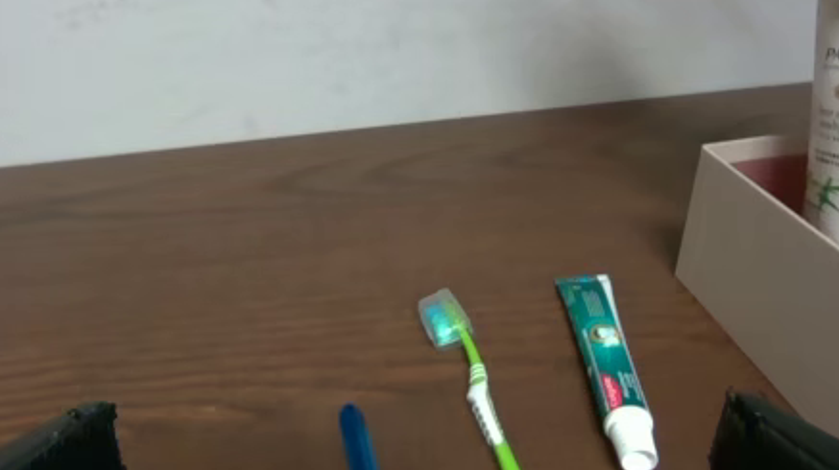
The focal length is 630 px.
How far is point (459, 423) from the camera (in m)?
0.311
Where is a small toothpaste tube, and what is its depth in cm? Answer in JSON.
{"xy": [584, 292], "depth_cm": 36.7}
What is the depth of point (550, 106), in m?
0.650
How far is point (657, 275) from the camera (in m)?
0.402
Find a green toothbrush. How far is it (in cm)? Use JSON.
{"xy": [444, 317], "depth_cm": 36.3}
